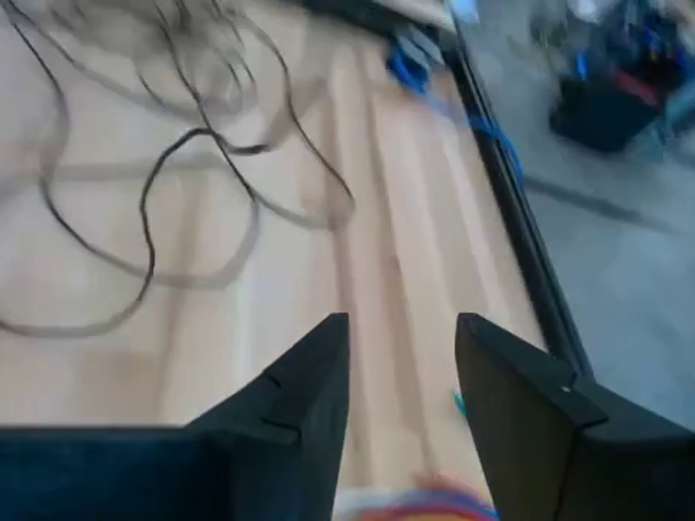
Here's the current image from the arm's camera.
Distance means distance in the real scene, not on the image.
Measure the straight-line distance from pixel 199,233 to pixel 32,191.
approximately 10.2 centimetres
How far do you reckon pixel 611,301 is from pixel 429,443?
approximately 190.9 centimetres
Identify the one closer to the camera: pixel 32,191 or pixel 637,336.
pixel 32,191
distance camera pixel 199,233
approximately 32.9 centimetres
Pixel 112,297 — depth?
approximately 28.0 centimetres
